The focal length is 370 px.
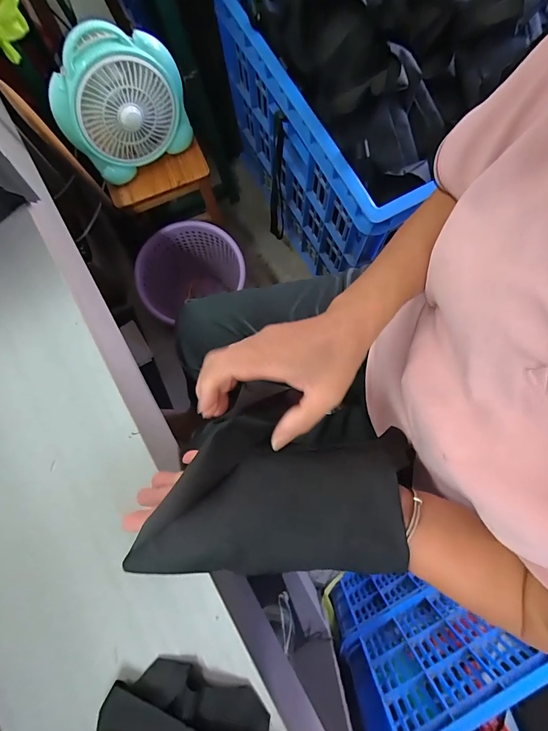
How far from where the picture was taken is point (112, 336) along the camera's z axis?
51.0cm

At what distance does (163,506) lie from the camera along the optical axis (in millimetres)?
261

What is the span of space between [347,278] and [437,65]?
0.48m

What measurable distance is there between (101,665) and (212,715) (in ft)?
0.40

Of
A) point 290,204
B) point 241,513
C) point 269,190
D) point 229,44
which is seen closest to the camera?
point 241,513

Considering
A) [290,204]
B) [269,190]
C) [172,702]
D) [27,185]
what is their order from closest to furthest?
1. [172,702]
2. [27,185]
3. [290,204]
4. [269,190]

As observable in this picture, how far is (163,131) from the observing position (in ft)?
2.45

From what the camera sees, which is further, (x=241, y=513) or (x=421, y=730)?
(x=421, y=730)

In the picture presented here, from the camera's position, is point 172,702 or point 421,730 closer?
point 172,702

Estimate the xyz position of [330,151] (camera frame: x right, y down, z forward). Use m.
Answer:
(0.097, -0.371, 0.635)

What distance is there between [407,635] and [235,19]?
122.5 centimetres

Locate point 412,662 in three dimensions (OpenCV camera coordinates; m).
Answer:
(0.232, 0.498, 0.616)

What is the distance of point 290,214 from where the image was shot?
102.2cm

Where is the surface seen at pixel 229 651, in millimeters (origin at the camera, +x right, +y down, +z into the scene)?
(-44, 288, 369)

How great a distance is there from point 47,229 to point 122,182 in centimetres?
36.7

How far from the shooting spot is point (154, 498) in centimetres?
33.8

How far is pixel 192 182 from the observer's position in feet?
2.67

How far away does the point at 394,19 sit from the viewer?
631 mm

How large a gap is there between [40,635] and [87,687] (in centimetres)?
7.0

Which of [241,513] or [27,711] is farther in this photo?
[27,711]

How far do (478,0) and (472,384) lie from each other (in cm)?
80.4

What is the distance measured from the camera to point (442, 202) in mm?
344

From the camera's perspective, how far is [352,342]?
29.6 centimetres
